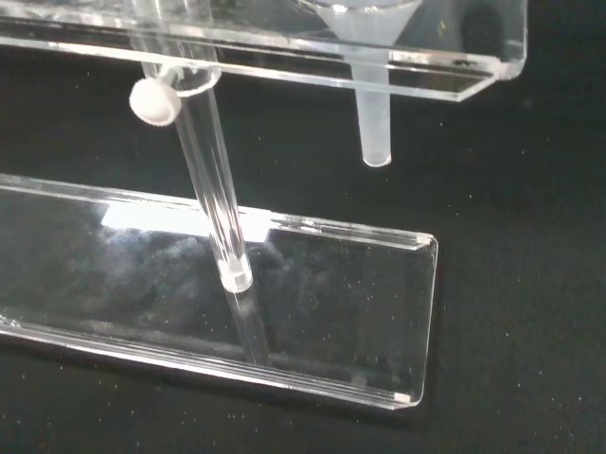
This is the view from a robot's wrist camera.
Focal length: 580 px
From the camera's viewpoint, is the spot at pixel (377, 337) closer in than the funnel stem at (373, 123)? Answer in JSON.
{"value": false}
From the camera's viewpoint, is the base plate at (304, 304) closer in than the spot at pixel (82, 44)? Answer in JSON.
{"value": false}
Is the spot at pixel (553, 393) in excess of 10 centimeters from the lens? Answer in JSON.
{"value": true}
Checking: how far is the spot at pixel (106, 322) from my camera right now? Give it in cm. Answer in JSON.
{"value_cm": 28.9}
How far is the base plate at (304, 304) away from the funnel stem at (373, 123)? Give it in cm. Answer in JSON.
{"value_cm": 12.8}
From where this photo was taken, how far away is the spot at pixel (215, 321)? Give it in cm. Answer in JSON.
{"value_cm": 28.6}
